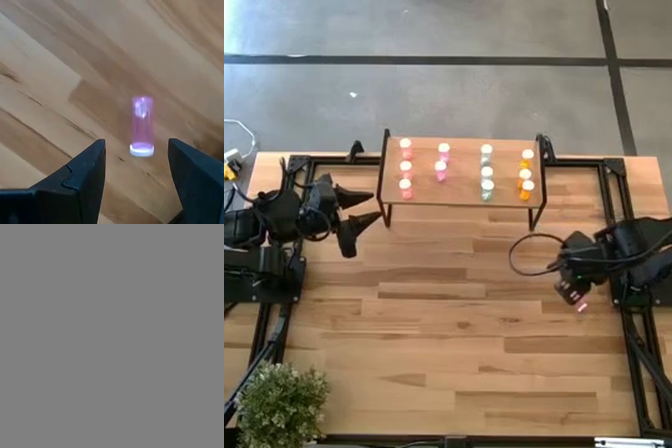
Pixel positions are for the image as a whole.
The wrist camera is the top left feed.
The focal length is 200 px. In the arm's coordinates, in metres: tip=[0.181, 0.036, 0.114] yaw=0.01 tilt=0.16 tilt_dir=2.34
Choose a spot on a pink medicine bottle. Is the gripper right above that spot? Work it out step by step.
Pink medicine bottle: pixel (142, 125)
Spot straight below the gripper: (142, 101)
Error right in the image ≈ 0.000 m
Error up in the image ≈ -0.029 m
Image right, in the arm's axes = (cos(yaw), sin(yaw)) = (cos(0.01), sin(0.01)) = (1.000, 0.010)
Image up, in the arm's axes = (-sin(yaw), cos(yaw)) = (-0.010, 1.000)
Move = error right * image right + error up * image up = 0.000 * (1.000, 0.010) + (-0.029) * (-0.010, 1.000) = (0.000, -0.029) m
New position = tip + move = (0.181, 0.036) + (0.000, -0.029) = (0.181, 0.007) m
Distance to move = sqrt(0.000^2 + (-0.029)^2) = 0.029 m
Lined up (within 0.02 m)? 0.029 >= 0.02, so no
